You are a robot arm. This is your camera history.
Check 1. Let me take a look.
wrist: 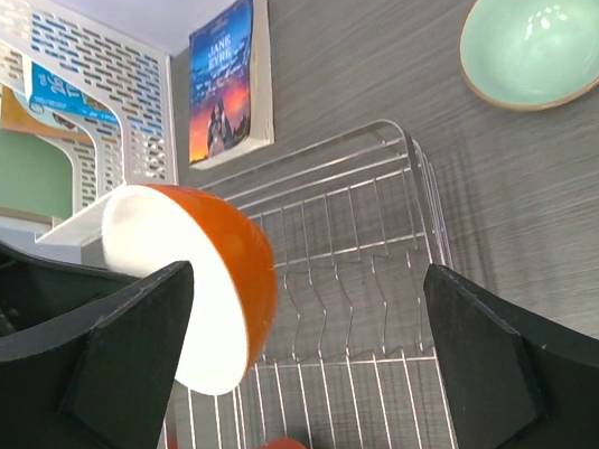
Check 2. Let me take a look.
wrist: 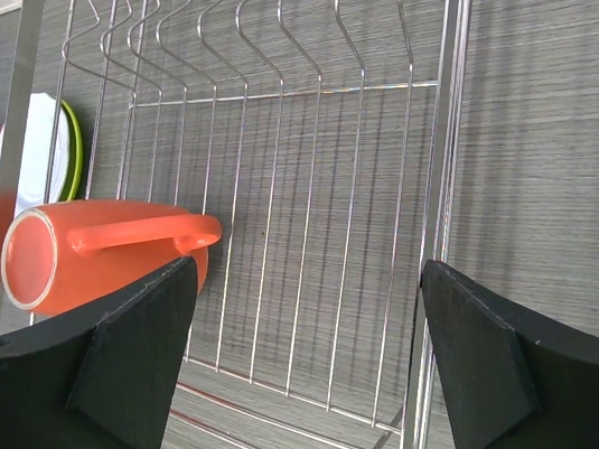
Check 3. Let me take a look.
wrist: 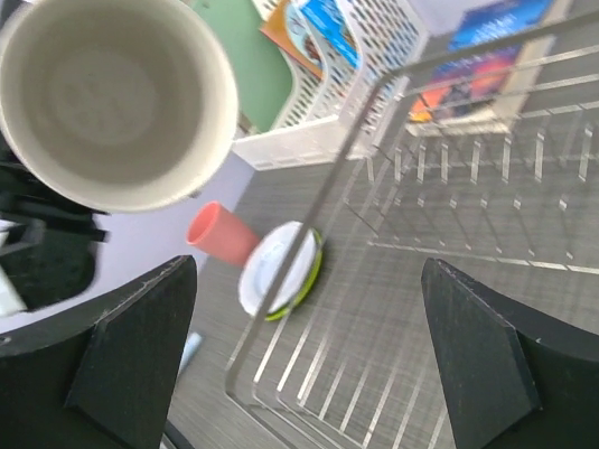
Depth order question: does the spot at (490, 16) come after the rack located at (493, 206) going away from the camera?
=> Yes
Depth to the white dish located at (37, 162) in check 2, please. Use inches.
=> 18.8 inches
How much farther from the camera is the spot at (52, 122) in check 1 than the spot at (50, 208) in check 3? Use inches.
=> 14.2 inches
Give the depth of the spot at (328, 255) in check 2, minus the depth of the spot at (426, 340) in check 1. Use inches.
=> -4.3 inches
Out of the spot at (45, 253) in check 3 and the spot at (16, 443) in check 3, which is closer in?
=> The spot at (16, 443) in check 3
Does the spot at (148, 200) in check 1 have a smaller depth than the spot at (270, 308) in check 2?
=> Yes
